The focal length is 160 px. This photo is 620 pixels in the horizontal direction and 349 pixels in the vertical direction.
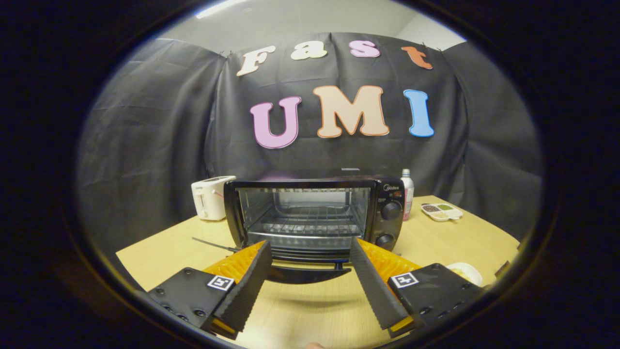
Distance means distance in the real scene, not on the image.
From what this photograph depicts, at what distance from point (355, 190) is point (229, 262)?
0.22m

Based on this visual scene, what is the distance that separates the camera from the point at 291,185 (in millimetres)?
261

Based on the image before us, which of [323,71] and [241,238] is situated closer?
[241,238]

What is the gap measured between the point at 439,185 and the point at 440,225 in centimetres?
45.1

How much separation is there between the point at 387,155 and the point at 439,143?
0.35 meters

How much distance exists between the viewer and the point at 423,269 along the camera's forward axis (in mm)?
65

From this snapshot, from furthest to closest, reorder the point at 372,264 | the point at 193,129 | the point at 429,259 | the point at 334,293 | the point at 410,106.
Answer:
the point at 193,129 > the point at 410,106 > the point at 429,259 > the point at 334,293 > the point at 372,264

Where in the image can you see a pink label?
[407,192]

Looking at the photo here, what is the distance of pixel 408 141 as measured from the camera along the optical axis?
2.202 feet

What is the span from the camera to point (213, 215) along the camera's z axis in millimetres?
487

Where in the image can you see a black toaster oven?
[317, 214]

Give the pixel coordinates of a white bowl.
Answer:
[465, 272]

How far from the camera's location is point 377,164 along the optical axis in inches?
28.36

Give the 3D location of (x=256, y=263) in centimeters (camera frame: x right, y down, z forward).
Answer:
(-4.3, 7.0, 9.7)

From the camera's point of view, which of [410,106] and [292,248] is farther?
[410,106]

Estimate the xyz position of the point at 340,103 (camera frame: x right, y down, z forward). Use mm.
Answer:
(129, -432, 676)

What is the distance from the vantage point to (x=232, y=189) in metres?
0.27

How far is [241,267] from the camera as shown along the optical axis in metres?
0.09

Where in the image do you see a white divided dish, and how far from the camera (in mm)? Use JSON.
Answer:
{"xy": [441, 211], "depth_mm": 446}

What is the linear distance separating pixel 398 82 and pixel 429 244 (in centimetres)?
86.9

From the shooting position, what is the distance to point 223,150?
2.728 ft

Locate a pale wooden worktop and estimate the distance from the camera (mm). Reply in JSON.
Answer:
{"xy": [436, 237], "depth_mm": 319}

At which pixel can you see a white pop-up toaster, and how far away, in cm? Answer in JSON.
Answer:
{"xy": [210, 196], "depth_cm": 47.6}
